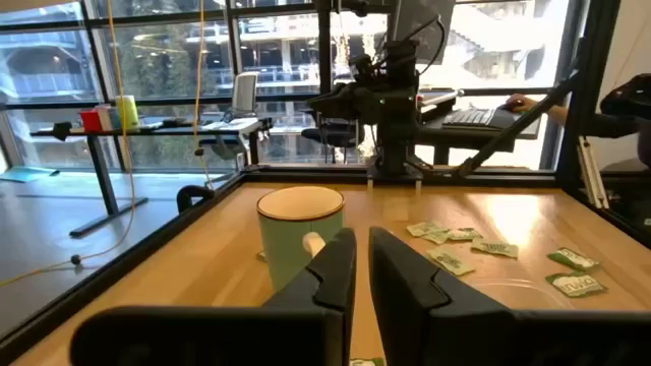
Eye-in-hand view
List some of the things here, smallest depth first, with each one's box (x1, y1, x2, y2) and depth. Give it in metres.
- green mug: [257, 186, 344, 291]; 0.320 m
- clear plastic lid: [466, 279, 574, 310]; 0.376 m
- green candy packet: [545, 272, 607, 298]; 0.383 m
- green candy packet: [547, 247, 600, 271]; 0.442 m
- black desk: [415, 118, 540, 165]; 1.040 m
- black keyboard: [443, 109, 495, 127]; 1.107 m
- red box: [79, 110, 103, 132]; 2.119 m
- office chair: [199, 72, 259, 183]; 2.957 m

